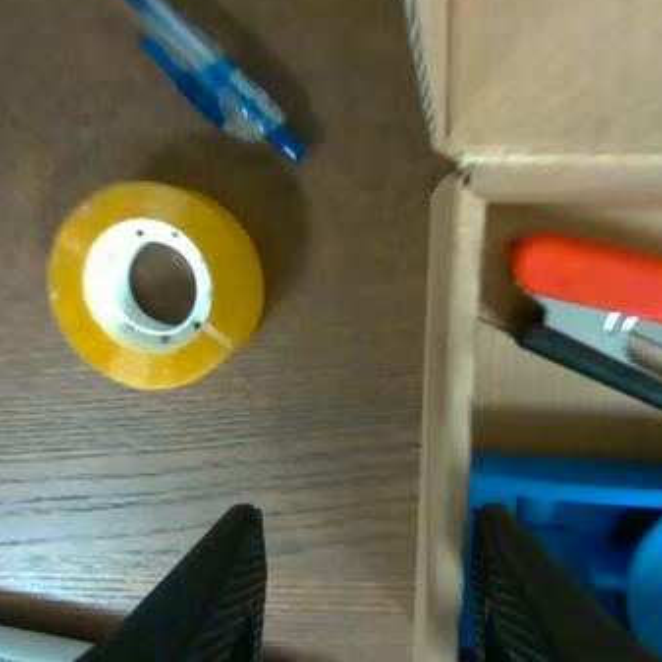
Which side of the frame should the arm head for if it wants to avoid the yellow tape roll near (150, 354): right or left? right
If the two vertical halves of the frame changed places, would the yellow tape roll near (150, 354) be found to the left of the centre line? no
